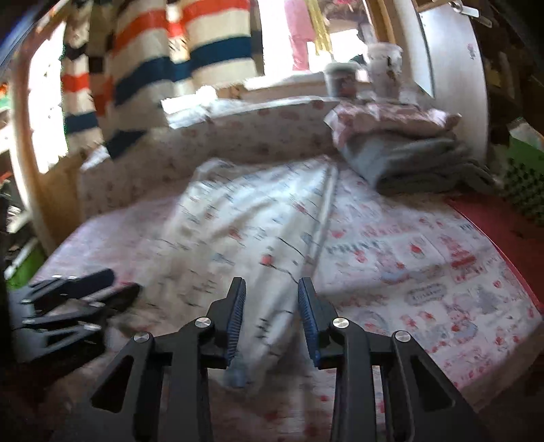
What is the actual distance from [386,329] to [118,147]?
606mm

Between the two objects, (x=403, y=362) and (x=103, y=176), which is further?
(x=103, y=176)

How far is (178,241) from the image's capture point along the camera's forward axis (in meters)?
0.206

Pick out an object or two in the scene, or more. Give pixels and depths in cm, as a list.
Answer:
- pants (244, 231): 21.3 cm

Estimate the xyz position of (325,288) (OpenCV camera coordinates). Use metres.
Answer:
(0.041, 0.045, 0.153)

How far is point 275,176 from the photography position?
36.2 centimetres

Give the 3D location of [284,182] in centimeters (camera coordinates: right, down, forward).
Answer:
(1.9, -7.5, 33.2)

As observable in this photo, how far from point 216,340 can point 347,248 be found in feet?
0.496

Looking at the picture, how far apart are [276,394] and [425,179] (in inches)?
13.18

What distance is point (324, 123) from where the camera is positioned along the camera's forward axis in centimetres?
44.6

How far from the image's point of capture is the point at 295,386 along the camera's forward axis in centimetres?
9.8

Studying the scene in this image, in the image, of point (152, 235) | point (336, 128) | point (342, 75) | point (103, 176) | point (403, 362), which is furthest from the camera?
point (103, 176)

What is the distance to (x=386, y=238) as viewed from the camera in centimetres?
18.8

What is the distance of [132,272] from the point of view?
0.199 meters

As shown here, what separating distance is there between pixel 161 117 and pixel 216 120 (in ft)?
0.440

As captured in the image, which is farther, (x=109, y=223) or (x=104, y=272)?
(x=109, y=223)

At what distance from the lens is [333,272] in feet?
0.541

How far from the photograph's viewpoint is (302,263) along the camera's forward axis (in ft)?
0.540
